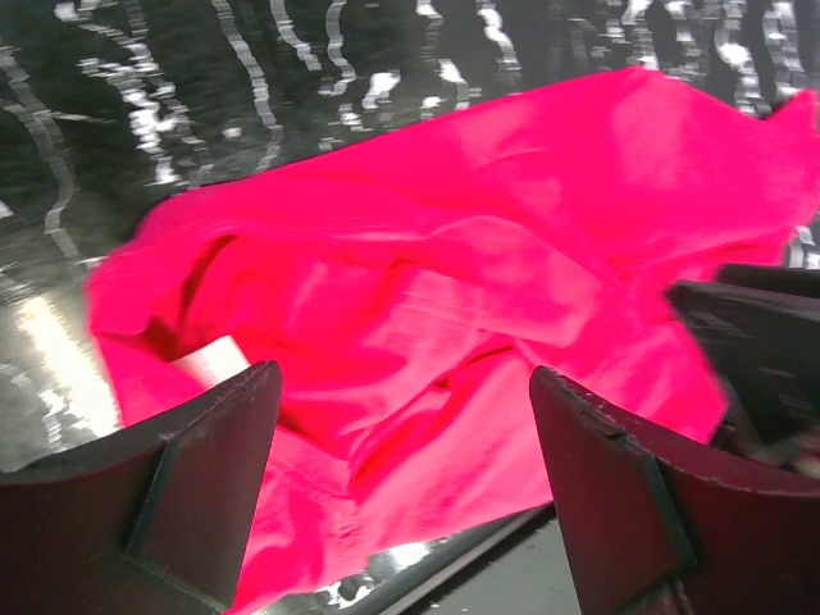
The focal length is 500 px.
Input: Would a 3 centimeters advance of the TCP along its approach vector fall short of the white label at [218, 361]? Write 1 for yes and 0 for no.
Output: 1
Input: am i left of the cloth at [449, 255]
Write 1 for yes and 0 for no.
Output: 1
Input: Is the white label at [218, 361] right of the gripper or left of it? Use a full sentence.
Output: Compared with the jaws, the white label at [218, 361] is off to the left.
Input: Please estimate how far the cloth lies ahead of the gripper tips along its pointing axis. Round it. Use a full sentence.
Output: In the gripper's forward direction, the gap from the tips to the cloth measures 12 centimeters.
